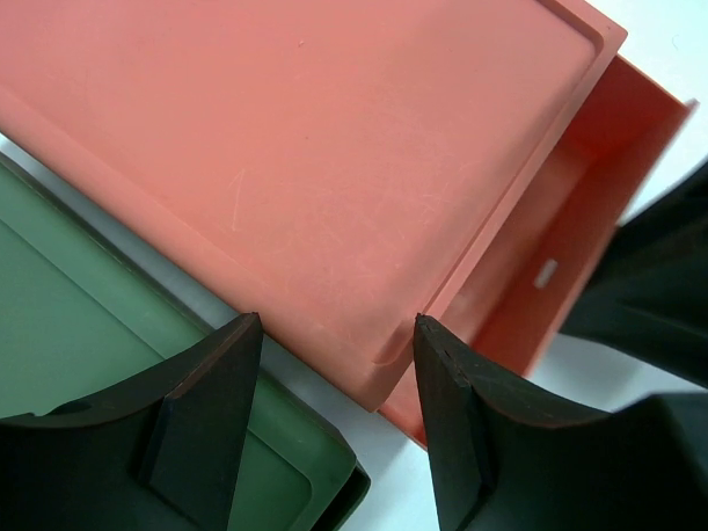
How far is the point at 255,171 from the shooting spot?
154 millimetres

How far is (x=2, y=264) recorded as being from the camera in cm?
14.0

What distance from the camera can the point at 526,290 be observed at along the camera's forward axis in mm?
215

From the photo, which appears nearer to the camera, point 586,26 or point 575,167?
point 586,26

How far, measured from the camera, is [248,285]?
5.74 inches

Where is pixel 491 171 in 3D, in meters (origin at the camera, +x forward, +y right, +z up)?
(0.165, 0.050, 0.034)

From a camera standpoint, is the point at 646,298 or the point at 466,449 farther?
the point at 646,298

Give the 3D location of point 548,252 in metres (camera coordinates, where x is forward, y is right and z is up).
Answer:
(0.222, 0.095, 0.007)

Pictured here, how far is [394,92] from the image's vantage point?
0.166 metres

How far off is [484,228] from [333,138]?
0.204 ft

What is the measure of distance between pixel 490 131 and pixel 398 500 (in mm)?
167

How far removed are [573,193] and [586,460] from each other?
0.227 m

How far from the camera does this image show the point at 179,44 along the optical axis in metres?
0.160

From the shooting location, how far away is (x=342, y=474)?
139 millimetres

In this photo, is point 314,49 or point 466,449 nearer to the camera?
point 466,449

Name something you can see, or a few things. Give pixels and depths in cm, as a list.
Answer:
- red drawer [579, 199]: 23.3 cm

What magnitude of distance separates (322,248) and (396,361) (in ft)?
0.145

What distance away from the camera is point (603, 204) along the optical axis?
0.206 m
